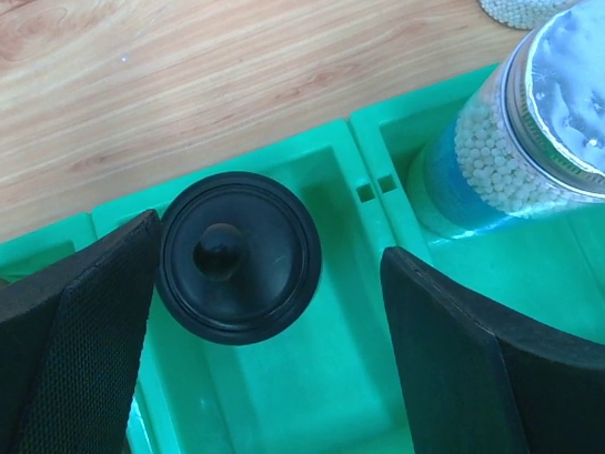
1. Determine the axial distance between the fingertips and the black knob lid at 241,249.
0.2 inches.
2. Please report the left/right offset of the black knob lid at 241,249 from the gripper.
Left by 0.4 inches.
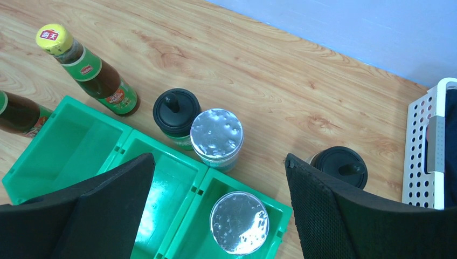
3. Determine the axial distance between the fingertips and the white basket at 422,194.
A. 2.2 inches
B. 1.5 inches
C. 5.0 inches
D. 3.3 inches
A. 2.2 inches
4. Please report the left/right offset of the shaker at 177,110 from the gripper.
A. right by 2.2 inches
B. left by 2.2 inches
B. left by 2.2 inches
